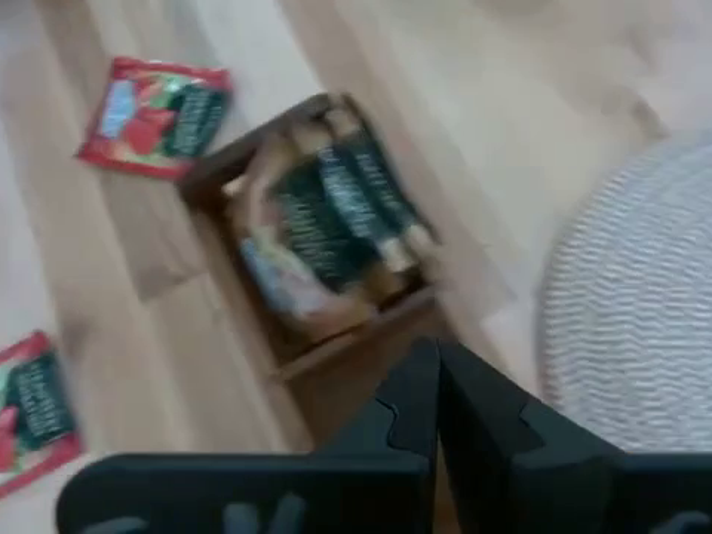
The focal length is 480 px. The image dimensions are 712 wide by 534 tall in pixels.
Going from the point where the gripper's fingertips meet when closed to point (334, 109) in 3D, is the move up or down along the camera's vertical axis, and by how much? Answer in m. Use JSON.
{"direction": "up", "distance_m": 0.076}

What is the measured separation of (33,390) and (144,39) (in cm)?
20.2

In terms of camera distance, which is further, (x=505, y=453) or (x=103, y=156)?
(x=103, y=156)

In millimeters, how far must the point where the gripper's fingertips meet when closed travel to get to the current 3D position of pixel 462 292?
111

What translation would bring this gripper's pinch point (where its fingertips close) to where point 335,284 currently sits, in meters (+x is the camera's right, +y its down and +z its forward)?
(-0.024, -0.014, 0.053)

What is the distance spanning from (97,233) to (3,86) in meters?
0.125

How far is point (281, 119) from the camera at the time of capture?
0.177 metres

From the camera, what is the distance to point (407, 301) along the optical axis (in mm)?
169

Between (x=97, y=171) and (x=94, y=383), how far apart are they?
114 millimetres

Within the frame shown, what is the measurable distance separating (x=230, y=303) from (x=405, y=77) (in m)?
0.148

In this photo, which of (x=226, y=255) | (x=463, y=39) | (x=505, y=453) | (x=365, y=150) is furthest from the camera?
(x=463, y=39)

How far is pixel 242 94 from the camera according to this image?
26.6cm

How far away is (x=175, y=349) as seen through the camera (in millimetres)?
235

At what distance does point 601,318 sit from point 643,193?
0.194ft

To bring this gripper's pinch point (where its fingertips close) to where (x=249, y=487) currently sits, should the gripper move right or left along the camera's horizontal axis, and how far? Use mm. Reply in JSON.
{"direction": "left", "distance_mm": 26}

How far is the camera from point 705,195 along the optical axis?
7.72 inches

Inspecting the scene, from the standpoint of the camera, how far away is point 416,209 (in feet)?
0.538

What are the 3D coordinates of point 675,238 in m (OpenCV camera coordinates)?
(0.135, -0.012, 0.194)

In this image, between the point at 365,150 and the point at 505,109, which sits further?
the point at 505,109

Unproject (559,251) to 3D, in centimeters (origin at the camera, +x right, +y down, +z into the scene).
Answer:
(8.9, -0.7, 20.5)

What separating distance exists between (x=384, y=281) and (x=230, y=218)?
0.232 ft

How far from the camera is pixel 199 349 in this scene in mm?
232

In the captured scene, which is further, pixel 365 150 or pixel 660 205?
pixel 660 205

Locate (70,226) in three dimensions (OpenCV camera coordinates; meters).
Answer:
(-0.151, -0.022, 0.265)

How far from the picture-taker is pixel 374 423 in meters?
0.066

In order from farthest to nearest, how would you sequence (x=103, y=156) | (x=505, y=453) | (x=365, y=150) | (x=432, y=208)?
(x=103, y=156), (x=432, y=208), (x=365, y=150), (x=505, y=453)

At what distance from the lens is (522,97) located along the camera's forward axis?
9.17 inches
